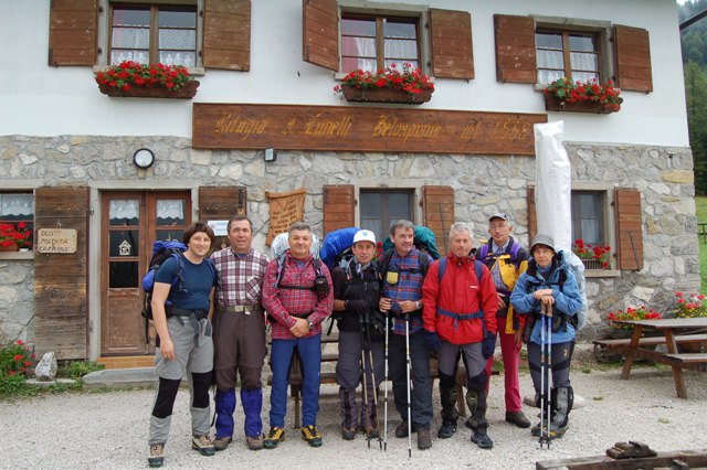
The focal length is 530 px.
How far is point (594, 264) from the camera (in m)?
7.613
